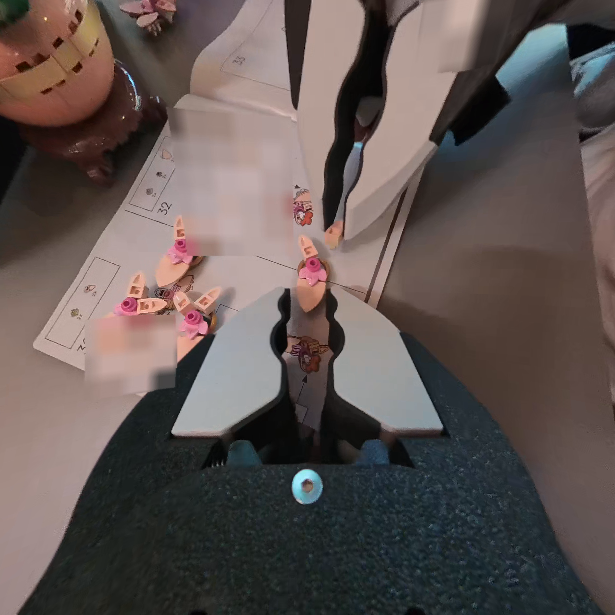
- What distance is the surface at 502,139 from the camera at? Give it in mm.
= 173
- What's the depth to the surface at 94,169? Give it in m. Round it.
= 0.16
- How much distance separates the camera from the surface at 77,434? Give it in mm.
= 139
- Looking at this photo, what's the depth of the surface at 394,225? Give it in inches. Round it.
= 6
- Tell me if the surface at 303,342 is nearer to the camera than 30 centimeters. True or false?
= True.
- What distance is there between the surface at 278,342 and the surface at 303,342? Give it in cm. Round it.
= 5
